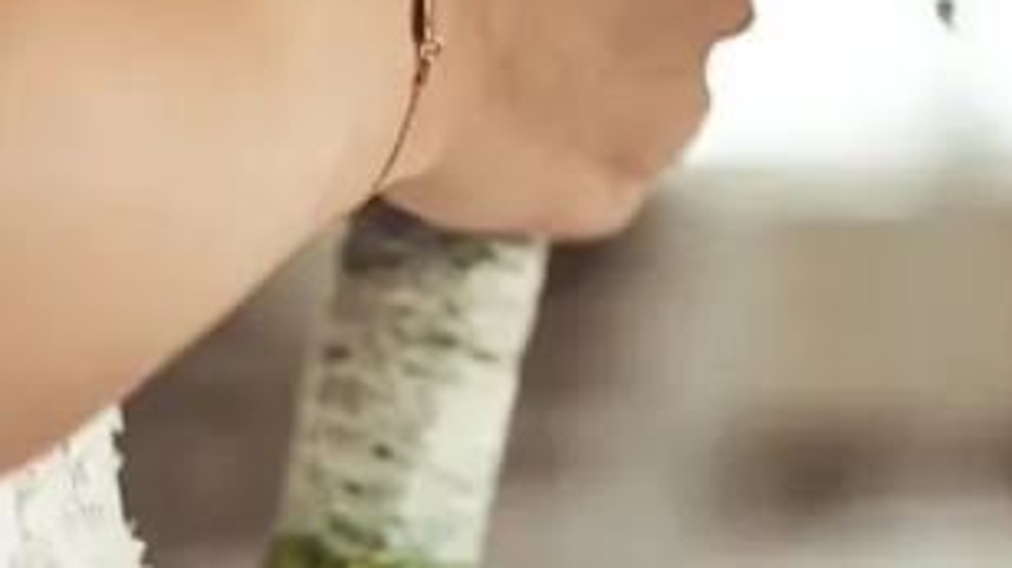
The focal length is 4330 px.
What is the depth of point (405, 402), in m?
0.877
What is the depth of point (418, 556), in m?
0.881
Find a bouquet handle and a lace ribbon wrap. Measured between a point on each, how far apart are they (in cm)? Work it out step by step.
Bouquet handle: pixel (372, 546), depth ~ 87.9 cm
Lace ribbon wrap: pixel (412, 392), depth ~ 87.7 cm
Offset across the image ~ 3.3 cm
Depth offset = 87.9 - 87.7 = 0.2 cm
Straight-line distance = sqrt(offset across the image**2 + depth offset**2) = sqrt(3.3**2 + 0.2**2) = 3.3 cm
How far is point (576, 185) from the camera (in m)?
0.814
